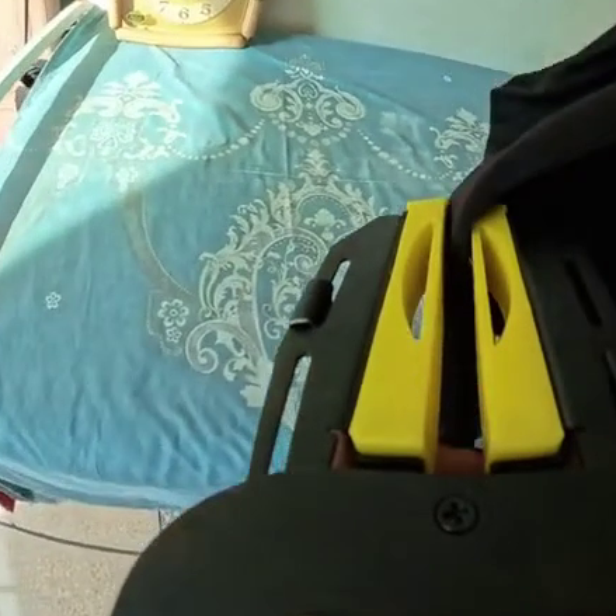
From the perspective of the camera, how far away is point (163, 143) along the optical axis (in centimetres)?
73.0

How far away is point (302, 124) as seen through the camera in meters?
0.79

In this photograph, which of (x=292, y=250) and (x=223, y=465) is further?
(x=292, y=250)

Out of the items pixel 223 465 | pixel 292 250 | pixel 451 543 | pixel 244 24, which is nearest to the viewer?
pixel 451 543

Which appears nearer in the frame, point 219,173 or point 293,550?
point 293,550

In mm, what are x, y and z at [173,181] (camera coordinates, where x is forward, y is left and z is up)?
(687, 250, 207)

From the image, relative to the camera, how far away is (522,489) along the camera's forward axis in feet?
0.17

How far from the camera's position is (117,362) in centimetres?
52.9

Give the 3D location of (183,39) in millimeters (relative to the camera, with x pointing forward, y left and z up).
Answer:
(889, 381, 650)

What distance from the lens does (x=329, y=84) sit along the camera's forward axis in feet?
2.85

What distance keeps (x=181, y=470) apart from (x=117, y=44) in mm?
1013

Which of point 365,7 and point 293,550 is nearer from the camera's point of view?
point 293,550

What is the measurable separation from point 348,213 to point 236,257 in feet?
0.69

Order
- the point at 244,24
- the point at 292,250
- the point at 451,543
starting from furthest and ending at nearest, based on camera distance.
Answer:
the point at 244,24
the point at 292,250
the point at 451,543

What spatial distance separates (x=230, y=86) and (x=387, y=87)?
0.40 m

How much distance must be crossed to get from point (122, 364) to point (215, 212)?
0.28 meters

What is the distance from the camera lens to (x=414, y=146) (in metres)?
0.79

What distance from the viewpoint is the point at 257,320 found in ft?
1.89

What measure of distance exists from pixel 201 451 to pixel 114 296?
0.818 ft

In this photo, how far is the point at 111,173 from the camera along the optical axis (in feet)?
2.25

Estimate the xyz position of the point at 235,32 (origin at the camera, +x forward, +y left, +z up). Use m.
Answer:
(0.886, 0.242, 0.677)

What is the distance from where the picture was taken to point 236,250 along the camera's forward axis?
0.63 meters

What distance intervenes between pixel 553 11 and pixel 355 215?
101.2 cm
